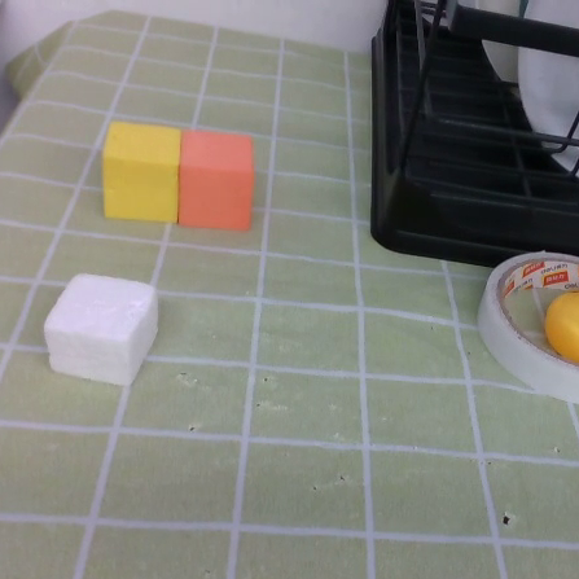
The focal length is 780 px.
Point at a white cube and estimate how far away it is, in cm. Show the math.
Position in the image: (102, 328)
Edge pixels: (46, 317), (154, 338)
Span in pixels = √((154 − 46)² + (338 − 317)²) = 110 px
Real span ≈ 4.5 cm
Distance from the camera = focal length × real span ÷ span in pixels = 780 × 4.5 ÷ 110 = 31.9 cm
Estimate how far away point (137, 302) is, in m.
0.335
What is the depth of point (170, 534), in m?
0.287
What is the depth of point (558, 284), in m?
0.449
